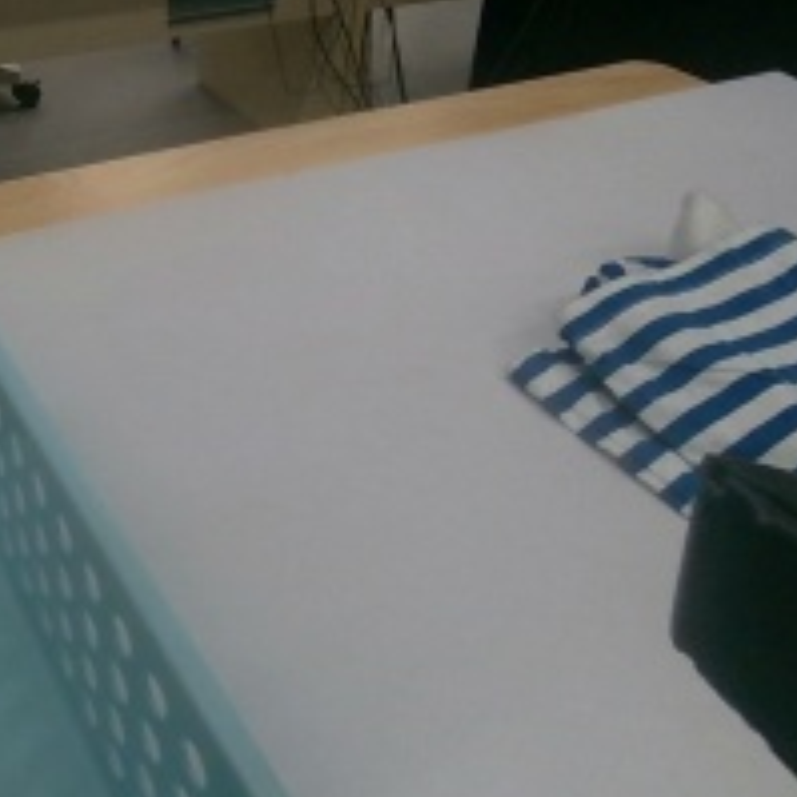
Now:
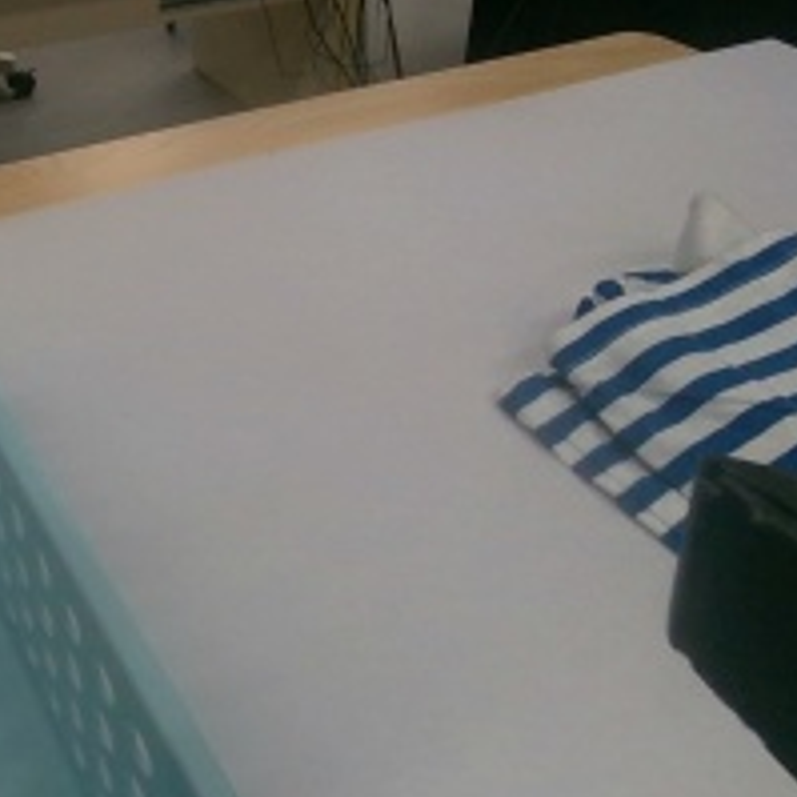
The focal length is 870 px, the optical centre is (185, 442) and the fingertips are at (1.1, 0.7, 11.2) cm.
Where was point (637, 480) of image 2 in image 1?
[638, 442]
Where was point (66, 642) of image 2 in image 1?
[111, 653]
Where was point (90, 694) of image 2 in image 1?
[136, 704]
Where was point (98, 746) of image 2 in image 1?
[140, 756]
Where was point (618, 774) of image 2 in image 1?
[631, 766]
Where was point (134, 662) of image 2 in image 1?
[187, 671]
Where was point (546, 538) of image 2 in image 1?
[555, 507]
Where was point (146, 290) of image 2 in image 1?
[168, 304]
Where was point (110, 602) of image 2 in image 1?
[160, 610]
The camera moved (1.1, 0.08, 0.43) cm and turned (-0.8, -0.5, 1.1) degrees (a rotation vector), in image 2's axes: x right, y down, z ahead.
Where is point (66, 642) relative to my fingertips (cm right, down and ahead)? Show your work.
Same point in image 1: (111, 653)
Lens distortion: small
Corrected for the turn = (111, 653) rotated by (0.8, 0.5, -1.1) degrees = (123, 641)
Shift in x = 123 - 66 = 57 px
Pixels from centre = 123 - 185 = -62 px
Depth = (focal length * move right - pixels from centre * move ahead) / shift = (870 * 1.1 - (-62) * 0.43) / 57 = (957 - (-26.66)) / 57 = 983.66 / 57 = 17.3 cm
Right of the camera = (x - centre x) * depth / focal length = (66 - 185) * 17.3 / 870 = -2.4 cm
Down from the camera = (y - centre y) * depth / focal length = (642 - 442) * 17.3 / 870 = 4.0 cm
From the fingertips = (right, down, depth) - fingertips = (-2.4, 4.0, 17.3) - (1.1, 0.7, 11.2) = (-3.5, 3.3, 6.1) cm
Between the fingers? no
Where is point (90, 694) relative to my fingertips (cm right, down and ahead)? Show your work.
Same point in image 1: (136, 704)
Lens distortion: small
Corrected for the turn = (136, 704) rotated by (0.8, 0.5, -1.1) degrees = (149, 692)
Shift in x = 149 - 90 = 59 px
Pixels from centre = 149 - 185 = -36 px
Depth = (focal length * move right - pixels from centre * move ahead) / shift = (870 * 1.1 - (-36) * 0.43) / 59 = (957 - (-15.48)) / 59 = 972.48 / 59 = 16.5 cm
Right of the camera = (x - centre x) * depth / focal length = (90 - 185) * 16.5 / 870 = -1.8 cm
Down from the camera = (y - centre y) * depth / focal length = (694 - 442) * 16.5 / 870 = 4.8 cm
From the fingertips = (right, down, depth) - fingertips = (-1.8, 4.8, 16.5) - (1.1, 0.7, 11.2) = (-2.9, 4.1, 5.3) cm
Between the fingers? no
